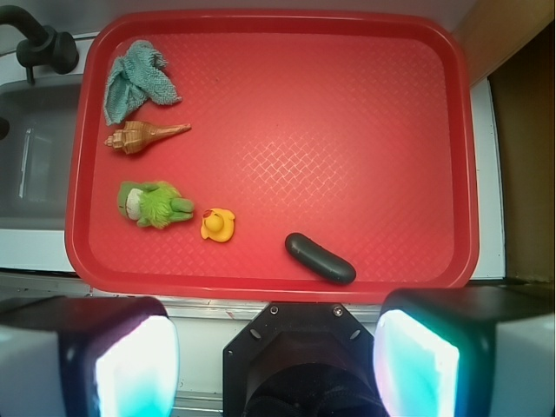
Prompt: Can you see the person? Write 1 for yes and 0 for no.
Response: 0

Prompt: What distance is the small yellow rubber duck from the camera at?
Response: about 0.267 metres

Prompt: At which pixel can you see the grey sink, and how far away, in meters?
Response: (x=36, y=165), 0.302 metres

Prompt: At which pixel can you see the fuzzy light-green plush frog, and how far away, in meters?
Response: (x=154, y=203), 0.262 metres

Prompt: Point to a tan spiral seashell.
Response: (x=143, y=135)

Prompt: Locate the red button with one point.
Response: I can't spot any red button.

